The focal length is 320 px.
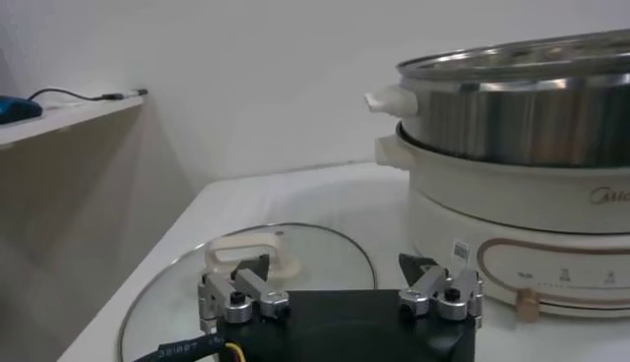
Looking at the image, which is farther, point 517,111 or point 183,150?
point 183,150

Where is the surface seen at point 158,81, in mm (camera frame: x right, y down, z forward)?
(-332, -214, 670)

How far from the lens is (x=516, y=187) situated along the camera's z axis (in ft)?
0.834

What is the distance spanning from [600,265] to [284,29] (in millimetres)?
595

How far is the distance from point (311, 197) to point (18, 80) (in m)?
0.674

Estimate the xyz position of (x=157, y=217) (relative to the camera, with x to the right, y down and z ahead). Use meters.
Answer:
(-0.394, 0.083, 0.793)

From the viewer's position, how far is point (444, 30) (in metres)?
0.616

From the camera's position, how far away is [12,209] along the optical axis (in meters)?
0.792

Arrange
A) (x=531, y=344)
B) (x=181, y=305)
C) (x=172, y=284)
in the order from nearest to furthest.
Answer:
1. (x=531, y=344)
2. (x=181, y=305)
3. (x=172, y=284)

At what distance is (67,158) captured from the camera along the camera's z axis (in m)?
0.740

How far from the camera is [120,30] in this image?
0.635m

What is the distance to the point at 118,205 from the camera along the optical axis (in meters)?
0.782

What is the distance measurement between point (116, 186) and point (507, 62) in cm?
82.1

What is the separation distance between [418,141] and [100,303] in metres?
0.998

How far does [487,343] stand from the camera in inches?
10.91

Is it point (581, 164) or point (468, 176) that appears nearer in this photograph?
point (581, 164)

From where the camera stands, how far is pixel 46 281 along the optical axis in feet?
2.887

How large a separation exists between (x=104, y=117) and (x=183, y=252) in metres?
0.424

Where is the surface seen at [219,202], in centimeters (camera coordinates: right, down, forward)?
(-19.4, 3.5, 63.1)

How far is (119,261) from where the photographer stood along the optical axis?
846 millimetres

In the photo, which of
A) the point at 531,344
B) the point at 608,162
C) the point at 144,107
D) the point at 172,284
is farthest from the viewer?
the point at 144,107

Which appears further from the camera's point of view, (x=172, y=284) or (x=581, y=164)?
(x=172, y=284)

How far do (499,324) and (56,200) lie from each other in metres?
0.946
